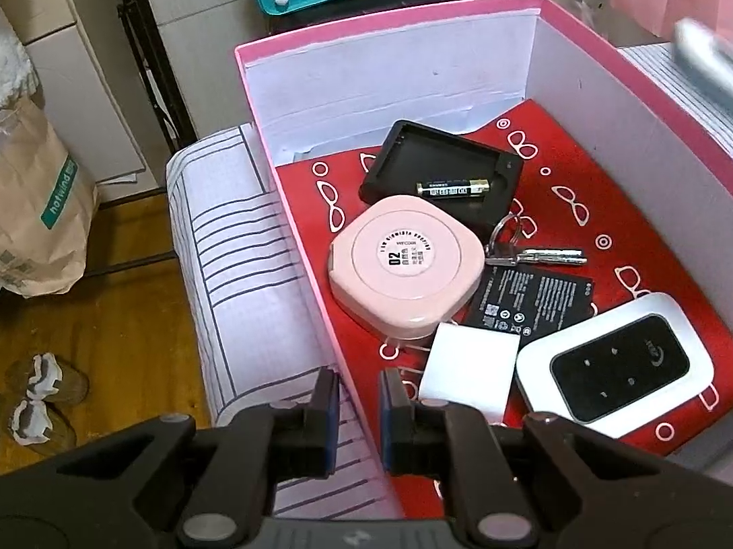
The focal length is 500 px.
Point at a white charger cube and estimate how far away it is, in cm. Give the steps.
Pixel: (472, 364)
Edge pixels: (427, 359), (511, 380)
Size in the image = sqrt((511 - 427)^2 + (380 - 359)^2) = 87 px
Actual size ≈ 4.1 cm
Distance from the camera = focal length * actual size / size in the image = 500 * 4.1 / 87 = 23.6 cm
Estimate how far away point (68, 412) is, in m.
0.96
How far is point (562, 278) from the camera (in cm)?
25.6
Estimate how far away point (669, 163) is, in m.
0.23
